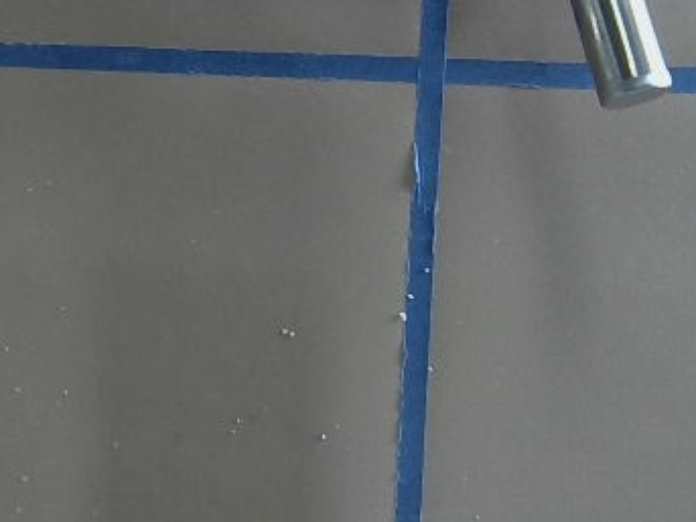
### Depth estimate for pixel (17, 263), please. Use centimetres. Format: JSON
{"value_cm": 37.8}

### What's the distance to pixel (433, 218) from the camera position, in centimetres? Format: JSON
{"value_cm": 36.5}

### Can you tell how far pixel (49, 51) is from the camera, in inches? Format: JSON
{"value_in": 14.6}

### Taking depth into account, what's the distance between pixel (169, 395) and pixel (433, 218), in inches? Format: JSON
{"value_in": 4.9}

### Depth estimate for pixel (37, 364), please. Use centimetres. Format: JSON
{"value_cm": 38.0}

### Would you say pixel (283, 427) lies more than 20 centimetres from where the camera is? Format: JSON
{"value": true}

